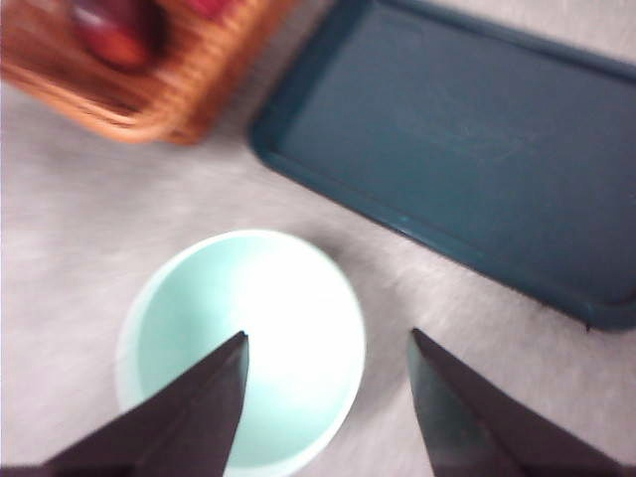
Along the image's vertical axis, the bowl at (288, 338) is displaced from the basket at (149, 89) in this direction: down.
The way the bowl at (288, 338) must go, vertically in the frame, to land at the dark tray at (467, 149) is up.
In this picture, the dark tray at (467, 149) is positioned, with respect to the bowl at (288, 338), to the right.
